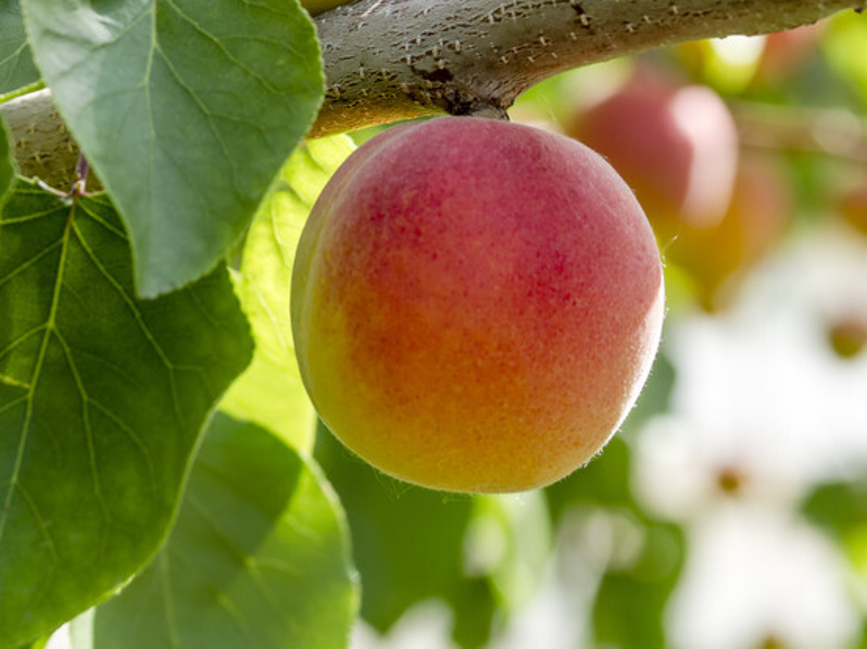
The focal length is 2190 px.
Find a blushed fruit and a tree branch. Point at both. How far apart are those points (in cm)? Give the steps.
Blushed fruit: at (476, 302), depth ≈ 27.5 cm
Tree branch: at (410, 36), depth ≈ 28.9 cm
Gap in the image plane ≈ 3.5 cm
Depth gap = 28.9 − 27.5 = 1.4 cm
Total distance = √(gap in the image plane² + depth gap²) = √(3.5² + 1.4²) = 3.8 cm
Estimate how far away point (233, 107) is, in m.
0.251
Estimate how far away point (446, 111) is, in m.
0.293
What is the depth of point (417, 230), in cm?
27.8
